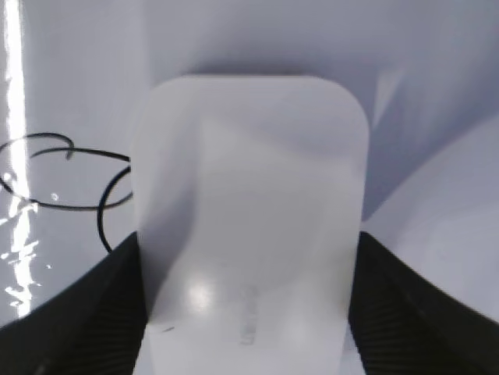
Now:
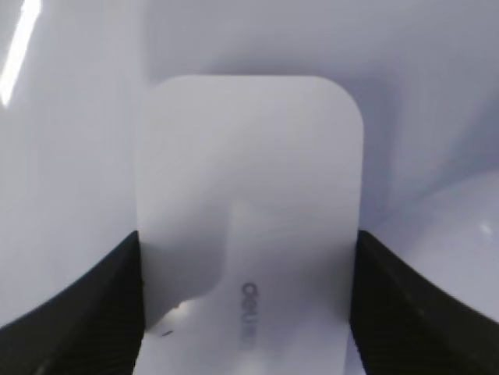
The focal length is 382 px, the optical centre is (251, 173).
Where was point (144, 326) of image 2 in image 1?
on the gripper
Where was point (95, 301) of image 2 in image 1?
on the gripper
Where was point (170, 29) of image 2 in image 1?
out of view
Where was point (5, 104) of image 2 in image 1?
out of view
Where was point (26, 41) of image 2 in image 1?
out of view
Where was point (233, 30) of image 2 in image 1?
out of view
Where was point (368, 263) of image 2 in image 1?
on the gripper
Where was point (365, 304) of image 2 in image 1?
on the gripper
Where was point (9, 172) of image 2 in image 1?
out of view
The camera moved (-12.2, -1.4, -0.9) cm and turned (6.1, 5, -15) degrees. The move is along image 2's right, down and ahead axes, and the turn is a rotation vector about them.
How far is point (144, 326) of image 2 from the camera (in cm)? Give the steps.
In image 1: it moves with the camera, so can't triangulate
Estimated depth ~ 10.8 cm
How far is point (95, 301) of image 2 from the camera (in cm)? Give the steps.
In image 1: it moves with the camera, so can't triangulate
Estimated depth ~ 7.9 cm
